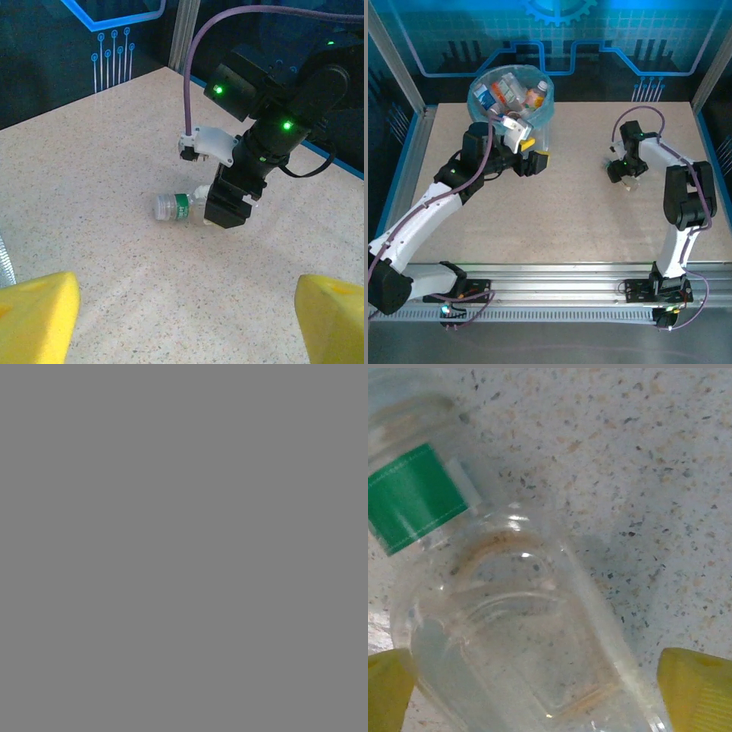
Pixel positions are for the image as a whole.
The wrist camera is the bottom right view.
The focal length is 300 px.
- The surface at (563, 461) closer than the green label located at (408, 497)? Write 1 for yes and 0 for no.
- 0
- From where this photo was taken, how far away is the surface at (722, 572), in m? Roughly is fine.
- ~0.14 m.
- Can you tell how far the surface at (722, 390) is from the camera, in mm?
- ~122 mm.
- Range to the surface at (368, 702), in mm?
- ~66 mm.
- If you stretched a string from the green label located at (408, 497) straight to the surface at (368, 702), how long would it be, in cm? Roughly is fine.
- ~5 cm.
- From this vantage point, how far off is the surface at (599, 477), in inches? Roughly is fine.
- ~5 in.
